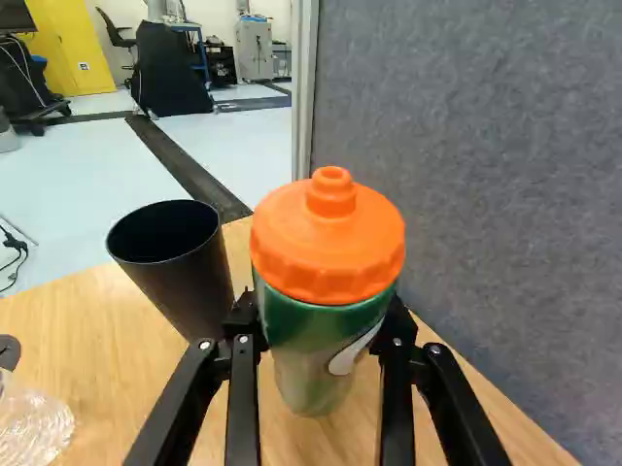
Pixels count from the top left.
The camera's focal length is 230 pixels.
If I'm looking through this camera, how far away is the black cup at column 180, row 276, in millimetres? roughly 195 millimetres
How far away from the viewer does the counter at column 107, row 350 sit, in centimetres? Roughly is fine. roughly 28 centimetres
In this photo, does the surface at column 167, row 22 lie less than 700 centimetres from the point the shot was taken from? yes
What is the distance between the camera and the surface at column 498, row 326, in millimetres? roughly 279 millimetres
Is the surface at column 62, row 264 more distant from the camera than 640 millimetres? yes
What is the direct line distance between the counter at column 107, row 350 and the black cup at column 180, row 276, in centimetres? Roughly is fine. roughly 20 centimetres
